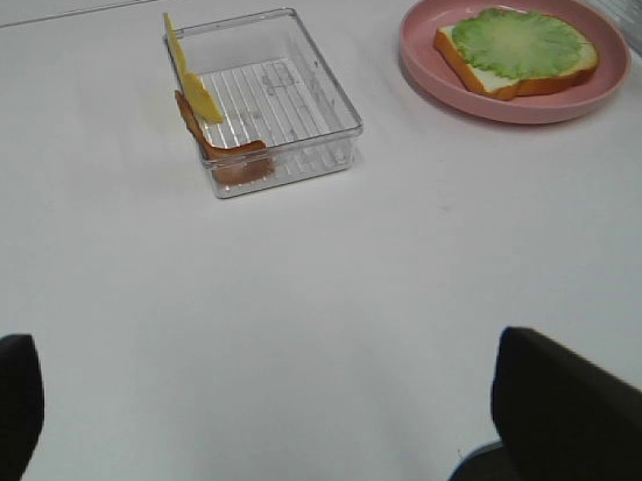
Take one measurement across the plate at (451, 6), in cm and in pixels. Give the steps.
Actual span ≈ 20.8 cm
Opposite edges: (400, 53), (628, 53)
Span in the image = 628 − 400 = 228 px
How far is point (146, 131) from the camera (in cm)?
53.2
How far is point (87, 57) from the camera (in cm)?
61.1
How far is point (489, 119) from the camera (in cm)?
52.4
